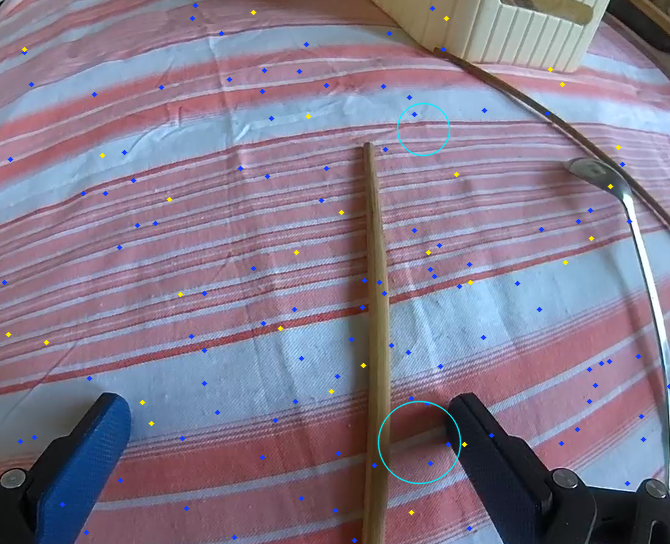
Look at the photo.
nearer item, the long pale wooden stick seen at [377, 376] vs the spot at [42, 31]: the long pale wooden stick seen at [377, 376]
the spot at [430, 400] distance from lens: 11 cm
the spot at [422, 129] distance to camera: 17 cm
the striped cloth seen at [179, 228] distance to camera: 13 cm
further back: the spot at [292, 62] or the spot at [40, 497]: the spot at [292, 62]
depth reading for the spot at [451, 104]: 18 cm
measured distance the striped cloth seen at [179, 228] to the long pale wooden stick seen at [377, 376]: 9 cm
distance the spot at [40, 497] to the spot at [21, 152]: 19 cm
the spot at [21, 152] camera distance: 15 cm
